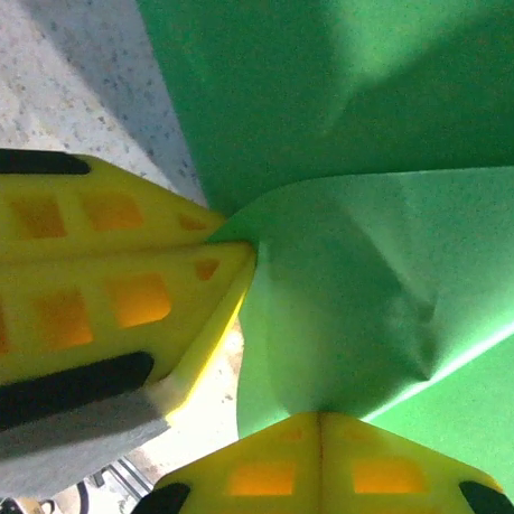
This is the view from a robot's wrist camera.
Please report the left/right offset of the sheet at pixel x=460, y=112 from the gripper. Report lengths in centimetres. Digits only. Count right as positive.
1.8
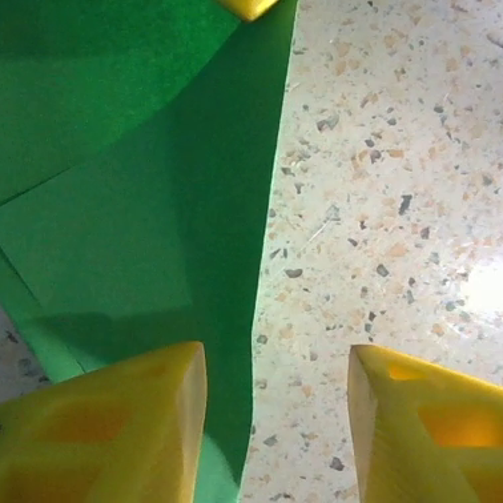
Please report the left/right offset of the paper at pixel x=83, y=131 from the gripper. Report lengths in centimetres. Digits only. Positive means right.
-4.3
